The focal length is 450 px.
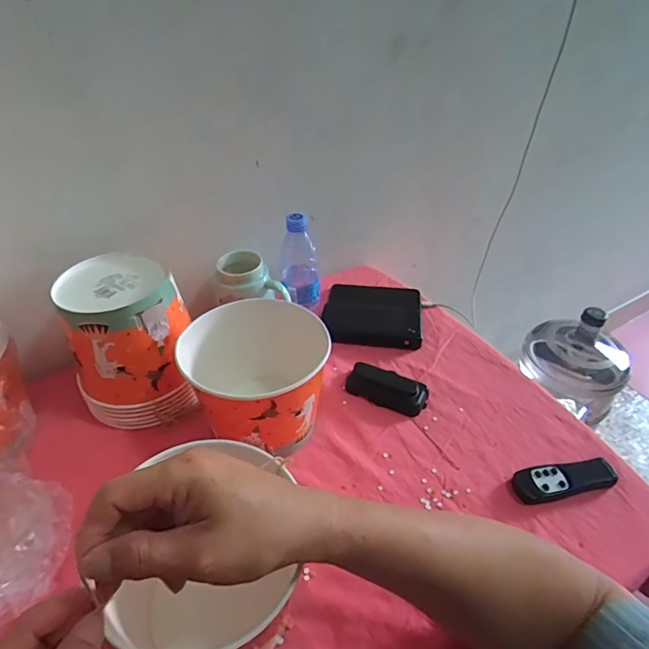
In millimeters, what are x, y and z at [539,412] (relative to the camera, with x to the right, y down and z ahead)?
(285, 117, 600)

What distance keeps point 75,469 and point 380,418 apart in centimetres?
38.0

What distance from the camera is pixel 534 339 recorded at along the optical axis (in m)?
1.340

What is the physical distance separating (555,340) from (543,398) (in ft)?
2.574

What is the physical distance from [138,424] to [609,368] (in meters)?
1.324

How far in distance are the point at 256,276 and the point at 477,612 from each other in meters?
0.490

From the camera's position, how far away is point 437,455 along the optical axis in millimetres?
550

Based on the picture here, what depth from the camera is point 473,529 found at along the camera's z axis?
35.3 cm

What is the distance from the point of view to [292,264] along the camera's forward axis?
713mm

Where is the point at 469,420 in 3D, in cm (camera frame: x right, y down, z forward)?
(18.9, 12.5, 58.9)

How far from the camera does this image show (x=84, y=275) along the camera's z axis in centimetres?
54.3

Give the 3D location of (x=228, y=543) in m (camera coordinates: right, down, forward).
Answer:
(-0.055, 0.126, 0.260)

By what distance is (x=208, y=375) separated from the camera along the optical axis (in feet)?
1.971

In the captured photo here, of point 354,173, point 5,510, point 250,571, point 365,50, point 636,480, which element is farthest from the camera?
point 354,173

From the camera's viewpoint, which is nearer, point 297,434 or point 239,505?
point 239,505

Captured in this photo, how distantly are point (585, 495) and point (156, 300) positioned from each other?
534 mm

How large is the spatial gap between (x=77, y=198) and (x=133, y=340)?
0.187 m

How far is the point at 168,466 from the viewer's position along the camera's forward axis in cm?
26.8

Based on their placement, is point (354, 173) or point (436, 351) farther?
point (354, 173)

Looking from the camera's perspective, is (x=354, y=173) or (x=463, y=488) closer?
(x=463, y=488)

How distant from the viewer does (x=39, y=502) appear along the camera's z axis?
1.573 feet

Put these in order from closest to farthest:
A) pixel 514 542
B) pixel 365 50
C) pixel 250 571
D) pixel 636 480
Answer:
pixel 250 571 → pixel 514 542 → pixel 636 480 → pixel 365 50

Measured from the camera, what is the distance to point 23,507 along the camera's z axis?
1.543 ft
